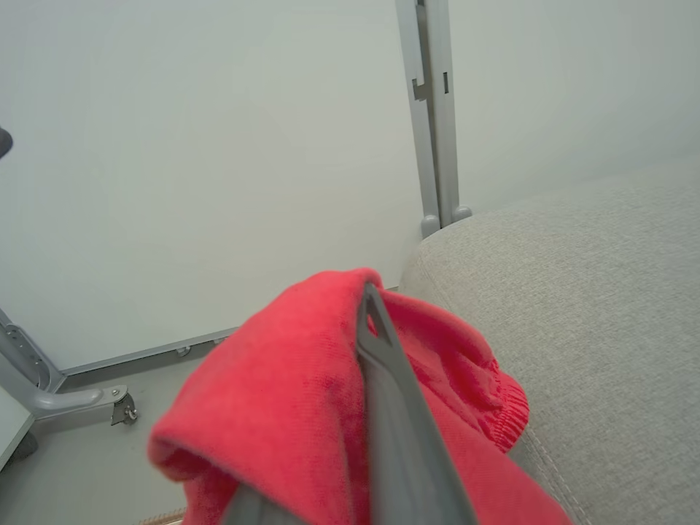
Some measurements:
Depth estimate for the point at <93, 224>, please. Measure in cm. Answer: 67.2 cm
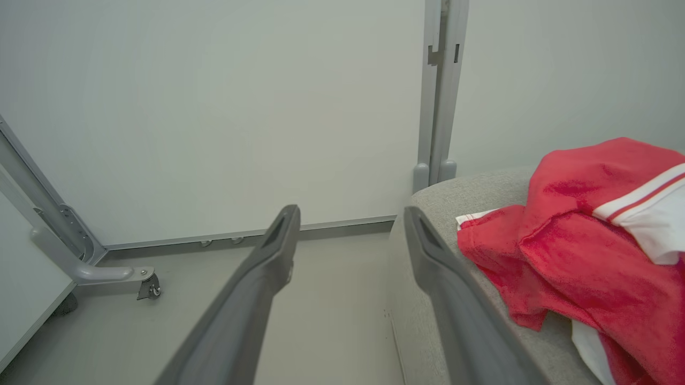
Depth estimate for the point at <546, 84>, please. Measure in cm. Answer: 52.2 cm
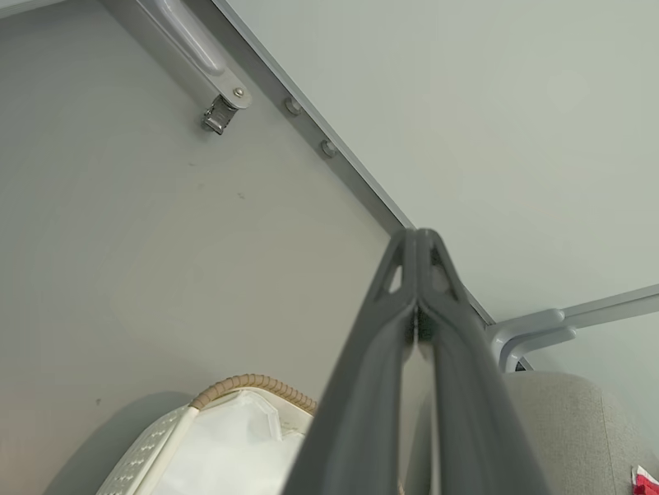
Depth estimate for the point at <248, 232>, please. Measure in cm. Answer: 60.4 cm
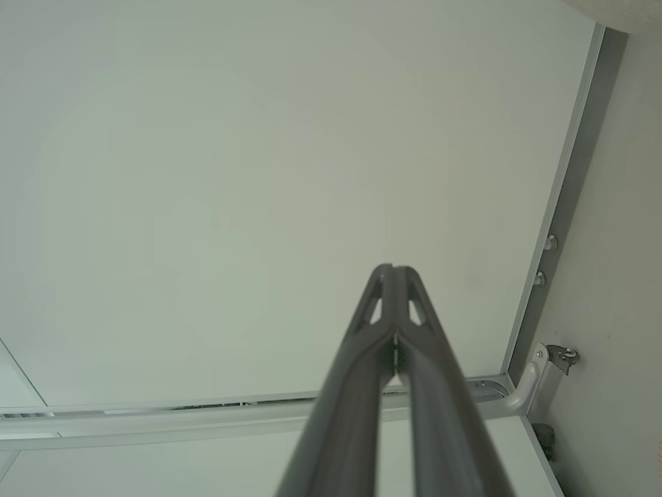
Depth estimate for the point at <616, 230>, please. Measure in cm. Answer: 60.7 cm
